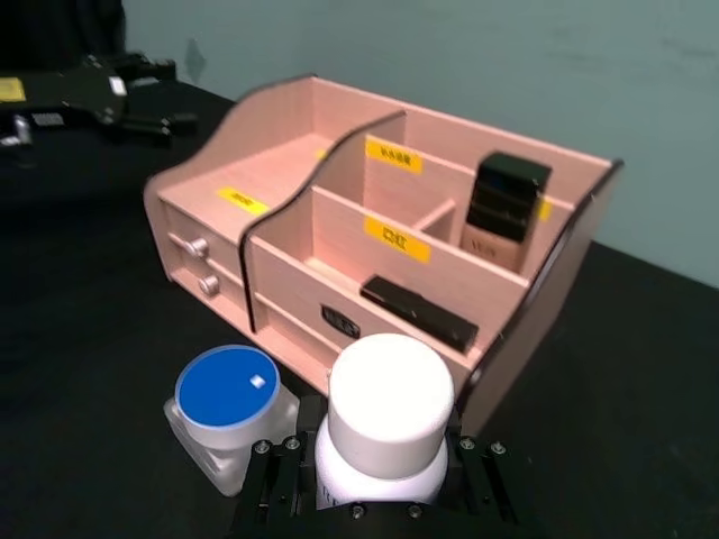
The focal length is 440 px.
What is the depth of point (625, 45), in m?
0.379
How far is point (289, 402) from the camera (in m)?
0.250
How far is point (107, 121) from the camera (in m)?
0.344
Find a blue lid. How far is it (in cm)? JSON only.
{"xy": [228, 384], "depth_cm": 23.4}
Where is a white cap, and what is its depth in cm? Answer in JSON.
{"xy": [390, 382], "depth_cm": 12.1}
